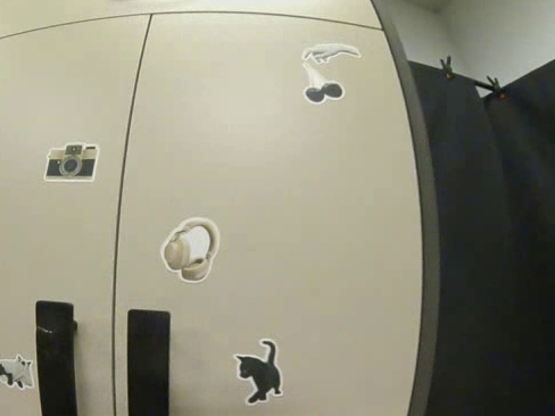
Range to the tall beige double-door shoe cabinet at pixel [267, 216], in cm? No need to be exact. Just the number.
30
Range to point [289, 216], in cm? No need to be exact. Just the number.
30
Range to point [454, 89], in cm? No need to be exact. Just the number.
118
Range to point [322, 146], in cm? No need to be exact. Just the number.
32
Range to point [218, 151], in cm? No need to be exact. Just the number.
31
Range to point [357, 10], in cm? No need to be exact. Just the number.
40
